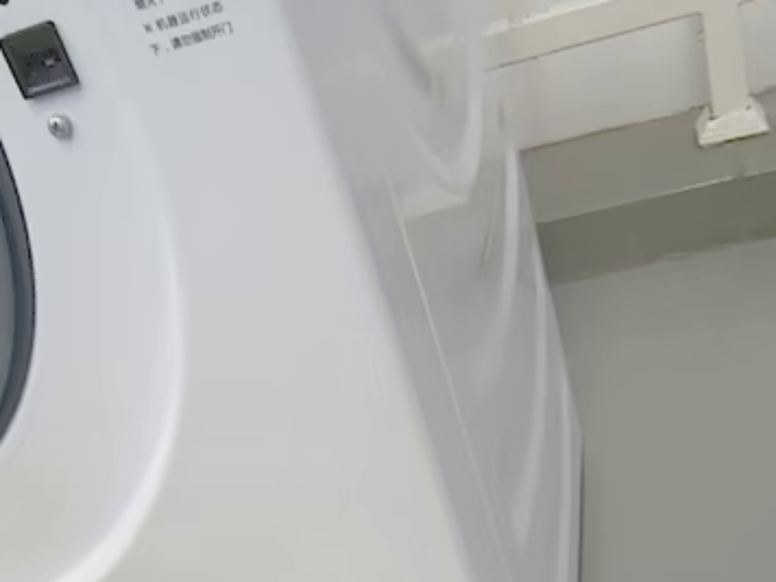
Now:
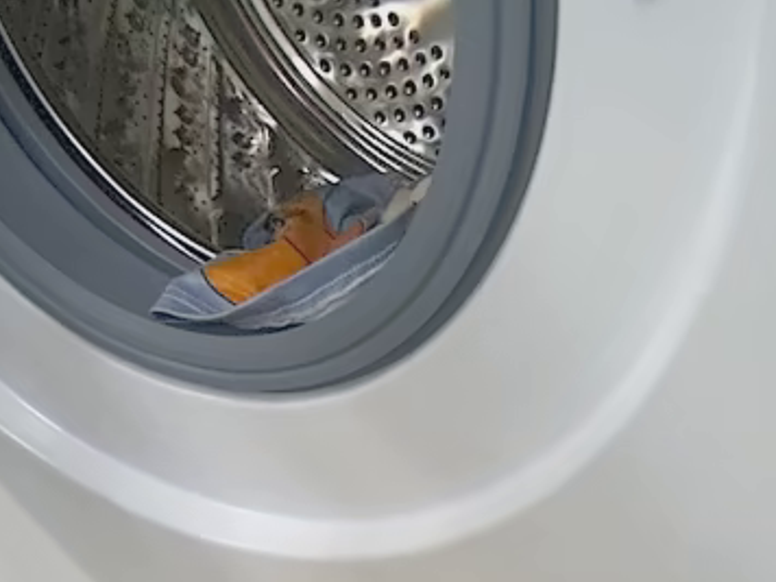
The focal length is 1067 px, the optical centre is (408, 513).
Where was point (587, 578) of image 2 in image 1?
out of view
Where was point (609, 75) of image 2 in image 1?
[62, 206]
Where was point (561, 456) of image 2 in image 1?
[132, 514]
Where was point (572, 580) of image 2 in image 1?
out of view
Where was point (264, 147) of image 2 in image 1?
out of view
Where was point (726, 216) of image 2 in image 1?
[177, 296]
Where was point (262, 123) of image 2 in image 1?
out of view
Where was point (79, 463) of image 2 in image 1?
out of view
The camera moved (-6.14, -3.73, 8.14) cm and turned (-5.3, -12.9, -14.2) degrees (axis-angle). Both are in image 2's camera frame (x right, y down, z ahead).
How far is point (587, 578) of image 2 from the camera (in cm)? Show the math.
Same point in image 1: out of view, so can't triangulate
Depth by eye ≈ 40.5 cm
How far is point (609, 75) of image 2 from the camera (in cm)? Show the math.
Same point in image 1: (62, 206)
Lens distortion: small
With the camera's turn undone = (62, 206) rotated by (5.3, 12.9, 14.2) degrees = (400, 64)
Shift in x = 400 − 609 = -209 px
Pixels from centre = 400 − 408 = -8 px
Depth = (focal length × move right − pixels from centre × move ahead) / shift = (1067 × (-6.14) − (-8) × 8.14) / (-209) = (-6551.38 − (-65.12)) / (-209) = -6486.26 / (-209) = 31.0 cm
